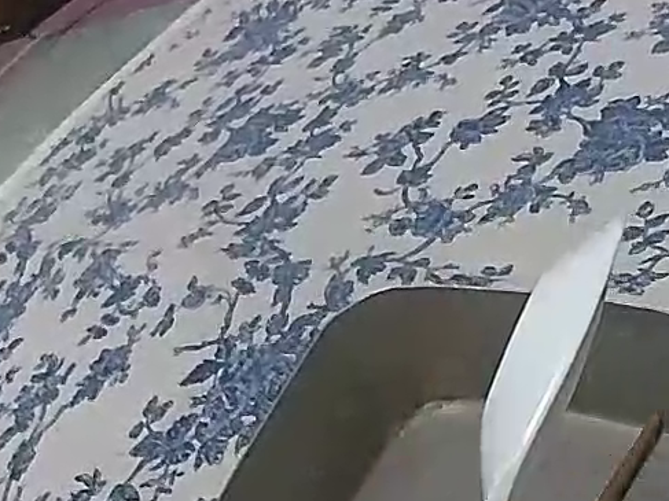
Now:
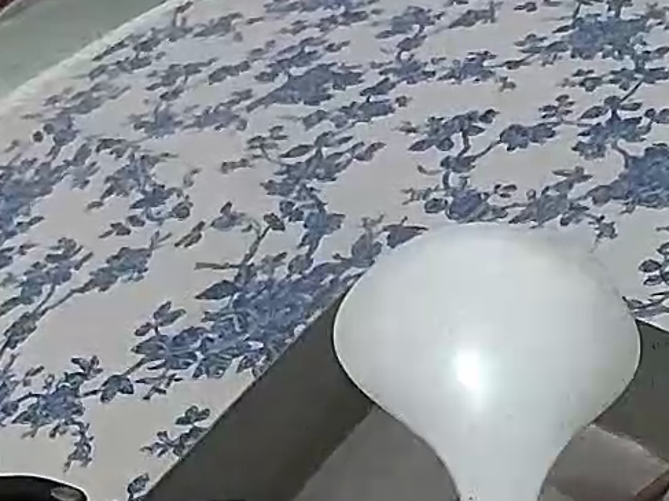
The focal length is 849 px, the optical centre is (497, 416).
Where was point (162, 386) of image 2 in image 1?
[166, 484]
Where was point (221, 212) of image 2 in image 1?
[189, 289]
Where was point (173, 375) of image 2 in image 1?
[175, 470]
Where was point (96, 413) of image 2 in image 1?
out of view
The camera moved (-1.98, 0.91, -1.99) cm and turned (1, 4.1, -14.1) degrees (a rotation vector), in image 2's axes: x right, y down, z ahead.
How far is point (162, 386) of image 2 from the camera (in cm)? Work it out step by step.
Match in image 1: (166, 484)
Lens distortion: too large to triangulate
Depth by eye ≈ 32.0 cm
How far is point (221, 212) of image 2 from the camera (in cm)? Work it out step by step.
Match in image 1: (189, 289)
Lens distortion: too large to triangulate
Depth by eye ≈ 39.1 cm
